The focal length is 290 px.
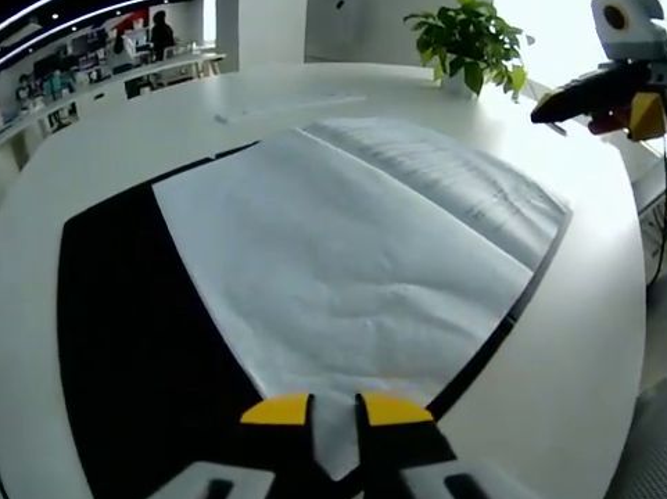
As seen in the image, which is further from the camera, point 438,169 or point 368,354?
point 438,169

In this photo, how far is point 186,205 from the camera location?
8.87 inches

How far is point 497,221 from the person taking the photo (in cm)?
21.8

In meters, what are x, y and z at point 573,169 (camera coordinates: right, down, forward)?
(0.462, -0.160, 0.408)

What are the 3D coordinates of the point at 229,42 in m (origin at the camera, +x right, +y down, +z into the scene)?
(-0.976, -1.965, 2.121)

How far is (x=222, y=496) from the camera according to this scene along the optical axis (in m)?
0.046

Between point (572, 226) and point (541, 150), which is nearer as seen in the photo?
point (572, 226)

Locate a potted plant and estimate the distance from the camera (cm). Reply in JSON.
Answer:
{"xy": [470, 45], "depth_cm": 59.8}

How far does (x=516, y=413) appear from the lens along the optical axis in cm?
11.2

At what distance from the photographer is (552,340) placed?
14.5 centimetres

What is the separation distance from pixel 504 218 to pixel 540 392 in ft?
0.499

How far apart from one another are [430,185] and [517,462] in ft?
0.740

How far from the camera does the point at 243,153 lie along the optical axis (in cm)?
29.6

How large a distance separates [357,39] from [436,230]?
320.8 centimetres

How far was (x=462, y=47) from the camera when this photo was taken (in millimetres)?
617

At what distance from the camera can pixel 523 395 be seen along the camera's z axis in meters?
0.119

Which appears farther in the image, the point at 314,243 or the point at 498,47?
the point at 498,47

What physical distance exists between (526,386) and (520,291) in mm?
64
